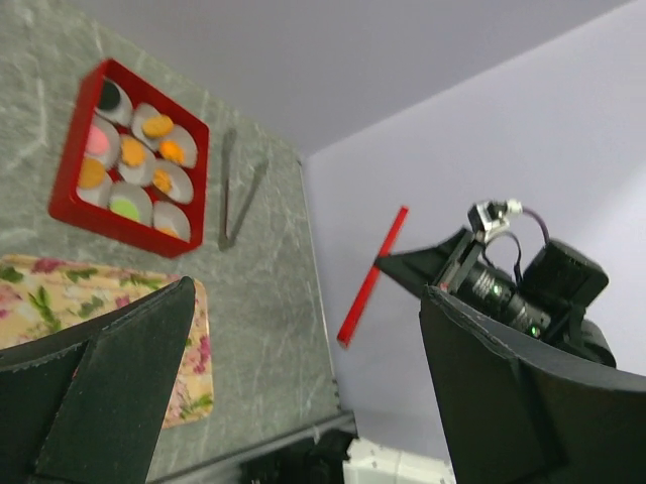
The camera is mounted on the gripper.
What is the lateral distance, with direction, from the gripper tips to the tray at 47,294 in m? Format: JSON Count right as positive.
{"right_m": -0.320}
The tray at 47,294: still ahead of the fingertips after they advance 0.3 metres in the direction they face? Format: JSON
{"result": false}
